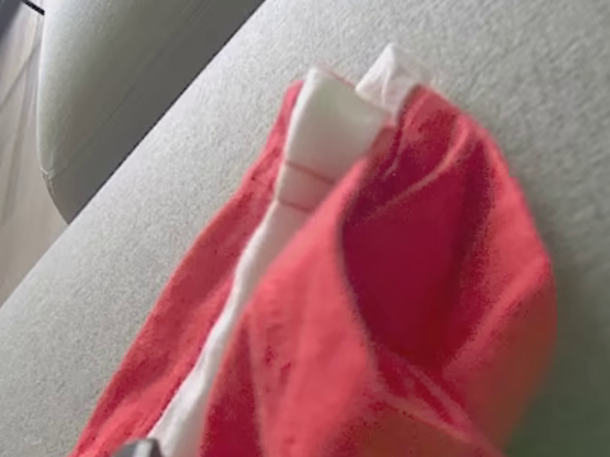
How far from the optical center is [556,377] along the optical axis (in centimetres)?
8.9

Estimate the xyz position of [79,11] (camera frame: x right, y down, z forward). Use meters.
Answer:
(-0.141, -0.132, 0.495)

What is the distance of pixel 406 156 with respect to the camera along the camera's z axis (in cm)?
12.5

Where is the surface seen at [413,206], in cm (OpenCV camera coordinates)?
(1.6, -0.3, 11.6)

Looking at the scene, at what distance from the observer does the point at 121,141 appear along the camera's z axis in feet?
1.649

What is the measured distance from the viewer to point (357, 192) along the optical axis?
11.9 centimetres

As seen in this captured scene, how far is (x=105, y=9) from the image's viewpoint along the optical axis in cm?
47.3

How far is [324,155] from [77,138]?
1.339 feet

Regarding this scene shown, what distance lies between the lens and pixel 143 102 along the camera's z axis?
18.95 inches

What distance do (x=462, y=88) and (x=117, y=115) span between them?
394 mm

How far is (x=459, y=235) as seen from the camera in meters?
0.113

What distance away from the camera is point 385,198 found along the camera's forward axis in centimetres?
12.1

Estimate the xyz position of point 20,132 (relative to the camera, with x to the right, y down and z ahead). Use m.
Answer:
(-0.766, -0.254, 2.070)

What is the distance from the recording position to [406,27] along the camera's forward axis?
0.490 ft

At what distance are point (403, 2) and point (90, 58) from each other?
0.369 meters
